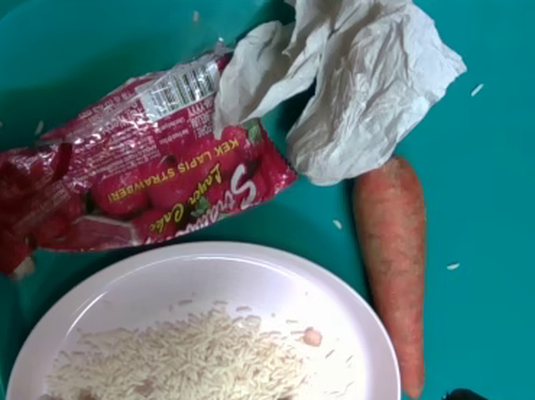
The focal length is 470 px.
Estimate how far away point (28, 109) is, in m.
0.187
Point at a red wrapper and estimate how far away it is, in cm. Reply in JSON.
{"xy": [114, 182], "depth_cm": 18.2}
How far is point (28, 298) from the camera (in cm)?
21.4
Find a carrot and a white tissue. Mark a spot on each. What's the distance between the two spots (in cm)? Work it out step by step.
Carrot: pixel (394, 269), depth ≈ 20.2 cm
White tissue: pixel (353, 67), depth ≈ 14.4 cm
Difference across the image ≈ 7.4 cm
Depth difference = 20.2 − 14.4 = 5.8 cm
Distance = √(difference across the image² + depth difference²) = √(7.4² + 5.8²) = 9.4 cm
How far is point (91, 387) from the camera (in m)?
0.225
